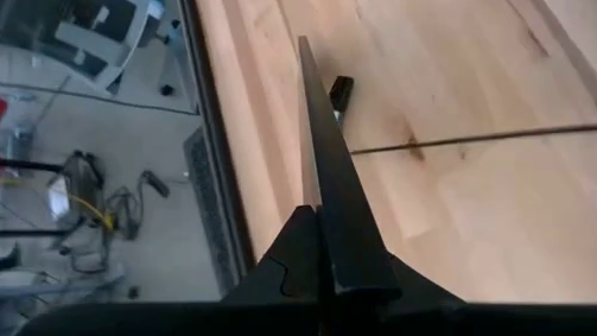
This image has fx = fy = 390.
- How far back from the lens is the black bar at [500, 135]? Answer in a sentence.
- The range from the camera to the black bar at [500, 135] is 301 mm.
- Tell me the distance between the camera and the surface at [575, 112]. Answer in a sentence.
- The range from the camera to the surface at [575, 112] is 271 mm.
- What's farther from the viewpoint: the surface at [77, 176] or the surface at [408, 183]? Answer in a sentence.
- Of the surface at [77, 176] and the surface at [408, 183], the one farther from the camera is the surface at [77, 176].
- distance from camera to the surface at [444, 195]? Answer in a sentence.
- As far as I can tell, the surface at [444, 195] is 323 mm from the camera.
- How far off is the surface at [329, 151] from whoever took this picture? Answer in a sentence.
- The photo places the surface at [329, 151] at a depth of 109 mm.
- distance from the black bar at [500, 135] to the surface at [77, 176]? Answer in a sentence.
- The surface at [77, 176] lies at a distance from the black bar at [500, 135] of about 2890 mm.
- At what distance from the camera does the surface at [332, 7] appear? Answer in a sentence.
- The scene depth at the surface at [332, 7] is 424 mm.
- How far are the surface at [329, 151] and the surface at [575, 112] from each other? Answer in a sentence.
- Measured in 3D, the distance from the surface at [329, 151] to the surface at [575, 112] is 248 mm.
